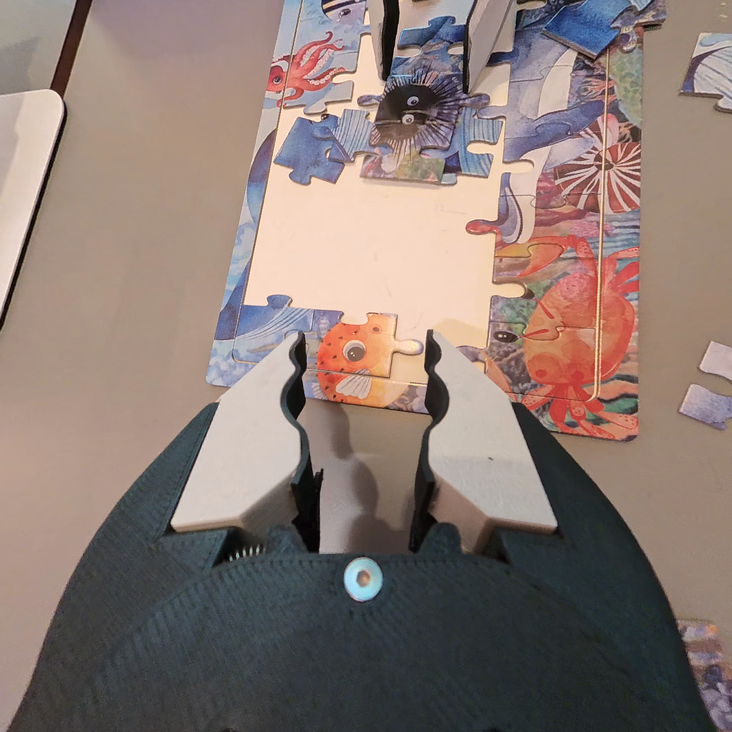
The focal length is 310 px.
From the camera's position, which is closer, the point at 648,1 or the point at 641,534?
the point at 641,534

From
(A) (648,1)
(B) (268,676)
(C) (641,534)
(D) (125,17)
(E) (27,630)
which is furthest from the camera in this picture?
(D) (125,17)

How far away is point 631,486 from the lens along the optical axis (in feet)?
0.424

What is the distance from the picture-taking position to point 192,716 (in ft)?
0.122

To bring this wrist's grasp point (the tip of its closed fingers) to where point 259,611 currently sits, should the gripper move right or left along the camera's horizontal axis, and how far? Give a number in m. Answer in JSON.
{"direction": "left", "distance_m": 0.016}

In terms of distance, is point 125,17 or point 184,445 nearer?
point 184,445

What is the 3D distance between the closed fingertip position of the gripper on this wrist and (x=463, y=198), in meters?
0.093

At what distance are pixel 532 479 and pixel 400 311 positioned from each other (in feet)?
0.363

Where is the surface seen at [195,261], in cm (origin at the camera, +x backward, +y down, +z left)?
(-19.7, -6.7, 10.9)

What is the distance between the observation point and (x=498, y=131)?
167 millimetres

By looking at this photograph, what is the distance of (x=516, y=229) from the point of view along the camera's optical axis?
0.157 m

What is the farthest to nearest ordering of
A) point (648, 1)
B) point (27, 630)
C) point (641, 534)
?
point (27, 630) > point (648, 1) > point (641, 534)

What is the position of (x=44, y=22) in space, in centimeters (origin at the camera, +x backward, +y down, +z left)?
(-27.6, -30.8, 28.8)

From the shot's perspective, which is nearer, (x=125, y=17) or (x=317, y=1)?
(x=317, y=1)

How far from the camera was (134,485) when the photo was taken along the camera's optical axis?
6.8 cm

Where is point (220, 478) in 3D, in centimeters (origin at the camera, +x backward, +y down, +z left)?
(-6.9, 2.5, 3.3)

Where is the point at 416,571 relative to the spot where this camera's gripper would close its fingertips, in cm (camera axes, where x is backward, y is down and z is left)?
(10.2, 4.9, -0.8)

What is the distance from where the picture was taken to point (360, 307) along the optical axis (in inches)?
6.62

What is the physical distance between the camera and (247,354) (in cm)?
17.8

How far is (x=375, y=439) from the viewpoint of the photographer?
0.155 metres

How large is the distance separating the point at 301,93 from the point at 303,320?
6.04 inches

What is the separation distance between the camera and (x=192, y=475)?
0.070m

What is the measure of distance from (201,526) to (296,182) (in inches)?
7.68

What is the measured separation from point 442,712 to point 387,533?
116mm

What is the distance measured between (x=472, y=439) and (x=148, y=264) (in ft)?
0.756

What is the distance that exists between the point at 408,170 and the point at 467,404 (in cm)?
14.9

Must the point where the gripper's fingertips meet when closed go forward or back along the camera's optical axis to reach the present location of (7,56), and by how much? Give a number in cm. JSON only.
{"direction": "forward", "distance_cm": 12.8}
